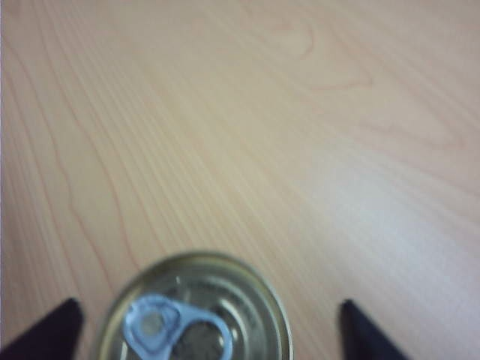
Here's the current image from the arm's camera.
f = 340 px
For the silver pull-tab lid at (199, 316), what's the left/right correction for the gripper, in cm?
Around 0.9 centimetres to the left.
Going 4 centimetres along the direction the fingers point: short of the silver pull-tab lid at (199, 316) still?
Nope
